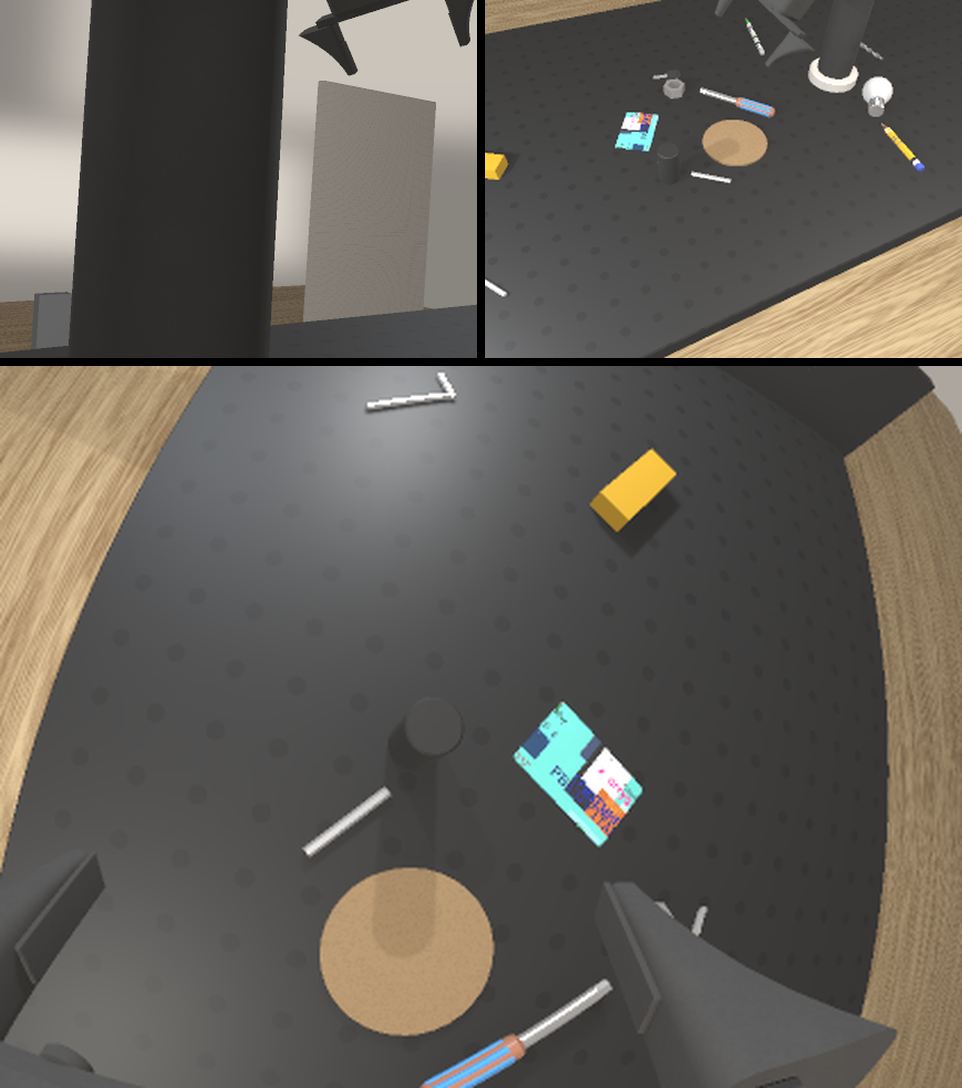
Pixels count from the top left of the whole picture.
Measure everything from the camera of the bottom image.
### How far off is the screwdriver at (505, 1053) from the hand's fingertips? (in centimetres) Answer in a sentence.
The screwdriver at (505, 1053) is located 27.6 centimetres from the end effector's fingertips.

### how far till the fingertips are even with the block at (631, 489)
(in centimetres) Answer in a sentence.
Counting only the direction the gripper points, the block at (631, 489) is ahead of the jaw tips by 36.8 centimetres.

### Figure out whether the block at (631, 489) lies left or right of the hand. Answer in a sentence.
To grasp the block at (631, 489), the jaws have to slide right.

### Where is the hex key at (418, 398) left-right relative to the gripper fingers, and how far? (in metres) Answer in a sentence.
Compared with the fingertips, the hex key at (418, 398) sits off to the side by 0.014 metres right.

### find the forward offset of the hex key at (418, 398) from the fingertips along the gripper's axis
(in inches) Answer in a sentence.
Along the gripper's pointing direction, the hex key at (418, 398) lies ahead of the fingertips by 15.2 inches.

